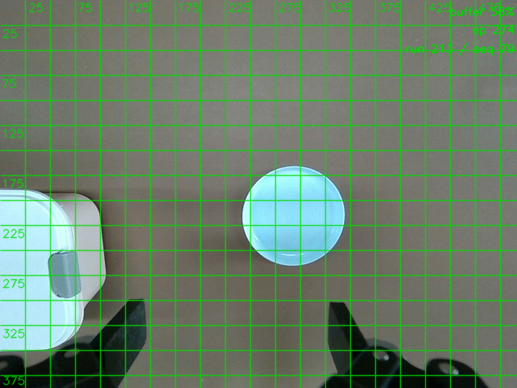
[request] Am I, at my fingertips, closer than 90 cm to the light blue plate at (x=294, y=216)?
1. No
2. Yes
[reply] 2
